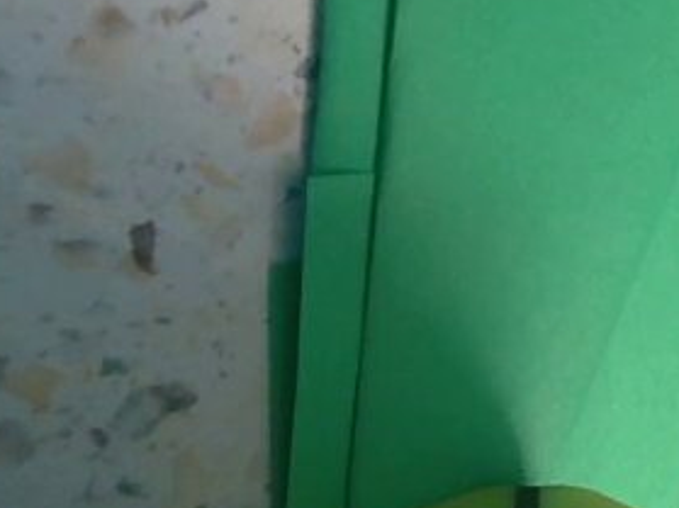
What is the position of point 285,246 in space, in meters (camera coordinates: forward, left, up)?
(0.073, 0.004, 0.001)

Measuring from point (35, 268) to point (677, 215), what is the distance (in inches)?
2.50

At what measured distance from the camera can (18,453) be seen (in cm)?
6.7

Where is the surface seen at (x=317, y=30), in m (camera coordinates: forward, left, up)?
(0.070, 0.002, 0.016)

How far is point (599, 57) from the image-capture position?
0.08 meters

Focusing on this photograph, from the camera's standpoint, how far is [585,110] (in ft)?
0.28

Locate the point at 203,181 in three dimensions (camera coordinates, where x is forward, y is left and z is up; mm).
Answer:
(68, 9, 5)

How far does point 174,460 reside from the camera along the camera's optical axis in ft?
0.24

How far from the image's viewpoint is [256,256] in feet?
0.24

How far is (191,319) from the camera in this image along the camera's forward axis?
7.1 centimetres

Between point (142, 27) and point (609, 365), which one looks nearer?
point (142, 27)

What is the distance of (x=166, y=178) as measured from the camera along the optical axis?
6.7 cm

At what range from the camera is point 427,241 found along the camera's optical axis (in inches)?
3.08

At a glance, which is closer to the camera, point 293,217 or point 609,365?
point 293,217

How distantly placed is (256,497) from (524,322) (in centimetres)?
2.8

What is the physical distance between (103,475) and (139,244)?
1.7 centimetres

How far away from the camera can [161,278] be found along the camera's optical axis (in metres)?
0.07

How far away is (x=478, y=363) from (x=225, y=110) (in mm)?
33

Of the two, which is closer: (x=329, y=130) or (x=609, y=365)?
(x=329, y=130)

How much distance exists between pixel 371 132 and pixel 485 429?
0.104 ft
